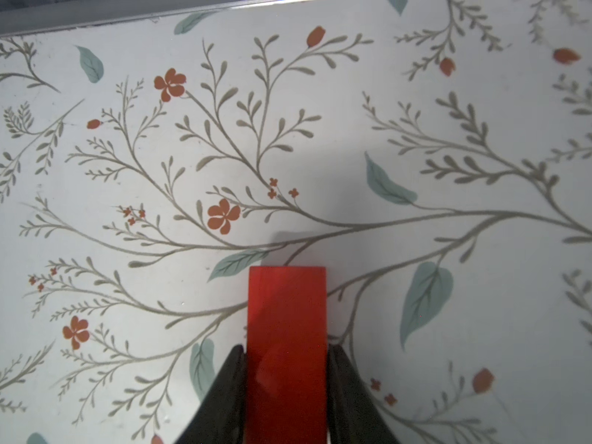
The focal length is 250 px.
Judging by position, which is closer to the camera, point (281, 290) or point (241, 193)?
point (281, 290)

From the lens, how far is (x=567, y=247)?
0.307 feet

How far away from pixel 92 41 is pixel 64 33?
0.024m

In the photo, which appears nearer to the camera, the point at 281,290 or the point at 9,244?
the point at 281,290

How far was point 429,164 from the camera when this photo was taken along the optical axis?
105 millimetres

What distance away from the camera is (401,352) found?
0.097 metres

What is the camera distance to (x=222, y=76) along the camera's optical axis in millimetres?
126

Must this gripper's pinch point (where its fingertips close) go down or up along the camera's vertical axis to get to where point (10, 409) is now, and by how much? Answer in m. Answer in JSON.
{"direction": "down", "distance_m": 0.037}

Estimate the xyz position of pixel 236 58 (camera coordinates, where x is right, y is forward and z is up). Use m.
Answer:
(-0.031, 0.126, 0.078)

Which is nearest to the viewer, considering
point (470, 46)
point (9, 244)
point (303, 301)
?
point (303, 301)

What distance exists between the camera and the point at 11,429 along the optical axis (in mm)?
118

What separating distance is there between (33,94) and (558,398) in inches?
11.23

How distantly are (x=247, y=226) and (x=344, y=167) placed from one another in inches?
1.97

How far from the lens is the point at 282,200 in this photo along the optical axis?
11.2 cm

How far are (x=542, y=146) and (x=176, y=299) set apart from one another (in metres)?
0.164

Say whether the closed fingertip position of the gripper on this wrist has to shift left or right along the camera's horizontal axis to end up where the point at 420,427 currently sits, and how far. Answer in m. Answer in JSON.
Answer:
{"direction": "right", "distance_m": 0.047}

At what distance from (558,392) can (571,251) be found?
0.046 m

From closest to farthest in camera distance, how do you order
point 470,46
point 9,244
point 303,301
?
point 303,301 < point 470,46 < point 9,244

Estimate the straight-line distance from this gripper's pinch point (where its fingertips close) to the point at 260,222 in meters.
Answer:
0.054

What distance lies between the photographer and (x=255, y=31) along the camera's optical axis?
12.6 centimetres

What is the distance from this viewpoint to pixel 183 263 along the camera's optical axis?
11.6cm

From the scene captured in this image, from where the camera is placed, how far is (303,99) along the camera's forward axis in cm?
11.7

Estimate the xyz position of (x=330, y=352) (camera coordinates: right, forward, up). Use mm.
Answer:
(12, 89, -43)

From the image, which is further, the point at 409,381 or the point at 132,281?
the point at 132,281

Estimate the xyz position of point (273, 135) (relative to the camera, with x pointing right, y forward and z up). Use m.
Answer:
(-0.011, 0.117, 0.038)

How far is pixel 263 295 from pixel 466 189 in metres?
0.088

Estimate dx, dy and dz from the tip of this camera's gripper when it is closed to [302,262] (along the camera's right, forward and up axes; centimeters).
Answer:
(0.5, 1.1, 3.3)
